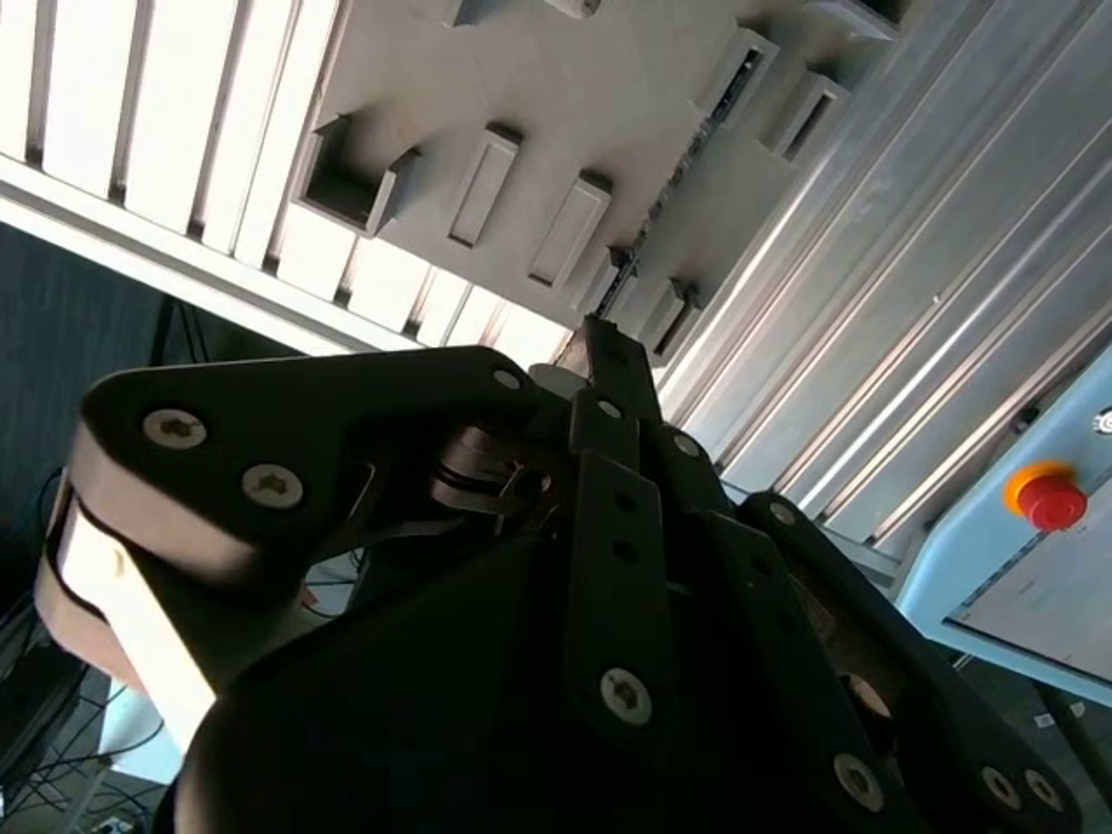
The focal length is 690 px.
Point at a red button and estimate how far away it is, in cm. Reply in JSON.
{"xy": [1052, 503], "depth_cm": 35.4}
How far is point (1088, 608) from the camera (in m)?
0.422
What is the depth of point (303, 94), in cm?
31.5
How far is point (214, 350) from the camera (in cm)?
133.1
